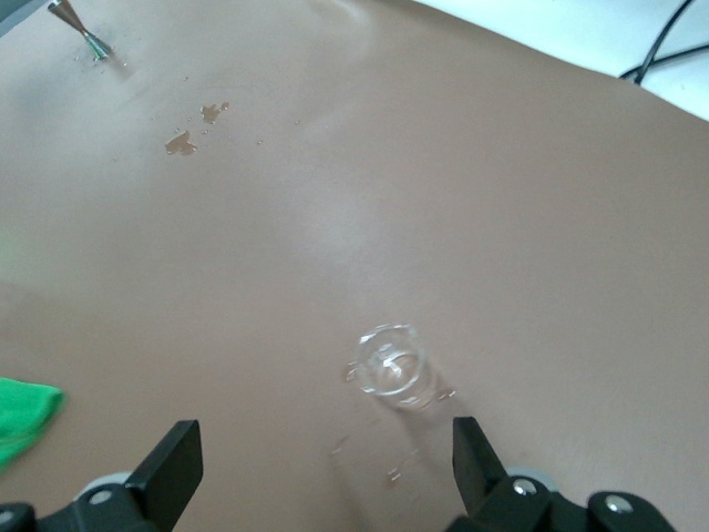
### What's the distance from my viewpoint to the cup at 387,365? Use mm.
349 millimeters or so.

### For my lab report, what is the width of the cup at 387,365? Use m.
My estimate is 0.077 meters.

